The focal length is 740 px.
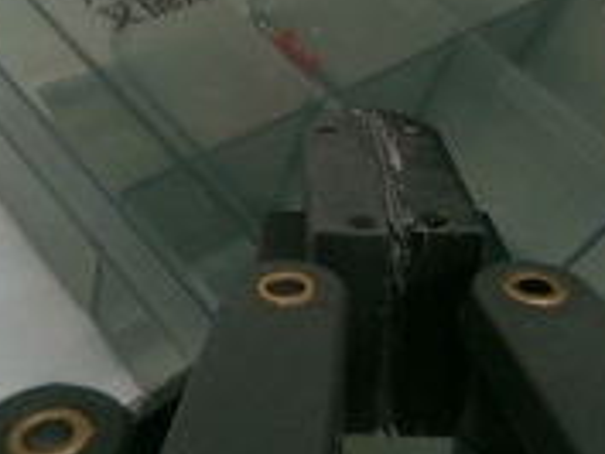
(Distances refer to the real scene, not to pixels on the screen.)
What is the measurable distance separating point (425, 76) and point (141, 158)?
7.4 cm

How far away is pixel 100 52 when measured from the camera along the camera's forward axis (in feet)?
0.457

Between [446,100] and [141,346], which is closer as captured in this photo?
[141,346]

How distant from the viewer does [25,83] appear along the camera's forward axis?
12.5cm

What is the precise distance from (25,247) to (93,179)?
1.75 inches

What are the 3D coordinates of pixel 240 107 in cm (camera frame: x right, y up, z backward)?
(-1.2, 2.3, -13.9)

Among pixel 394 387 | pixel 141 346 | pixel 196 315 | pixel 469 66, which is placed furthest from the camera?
pixel 469 66

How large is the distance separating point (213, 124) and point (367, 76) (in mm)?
41

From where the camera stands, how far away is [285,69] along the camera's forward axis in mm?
149

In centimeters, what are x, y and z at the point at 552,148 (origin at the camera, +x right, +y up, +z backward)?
(5.5, 1.7, -16.3)

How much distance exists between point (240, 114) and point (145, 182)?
2.6cm

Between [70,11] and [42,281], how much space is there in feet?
0.179

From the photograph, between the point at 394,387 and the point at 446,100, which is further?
the point at 446,100

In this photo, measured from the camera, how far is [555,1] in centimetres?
19.7

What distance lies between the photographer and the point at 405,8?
0.569 ft

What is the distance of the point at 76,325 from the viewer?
146 mm

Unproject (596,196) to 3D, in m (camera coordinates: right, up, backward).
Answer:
(0.061, 0.007, -0.155)

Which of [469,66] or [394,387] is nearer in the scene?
[394,387]

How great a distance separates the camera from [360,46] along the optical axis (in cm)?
16.4

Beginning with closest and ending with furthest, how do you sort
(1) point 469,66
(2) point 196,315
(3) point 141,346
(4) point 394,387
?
(4) point 394,387, (2) point 196,315, (3) point 141,346, (1) point 469,66

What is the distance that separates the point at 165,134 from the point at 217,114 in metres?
0.011

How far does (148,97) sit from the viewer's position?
0.443 feet

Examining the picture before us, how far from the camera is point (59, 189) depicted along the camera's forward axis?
121 millimetres
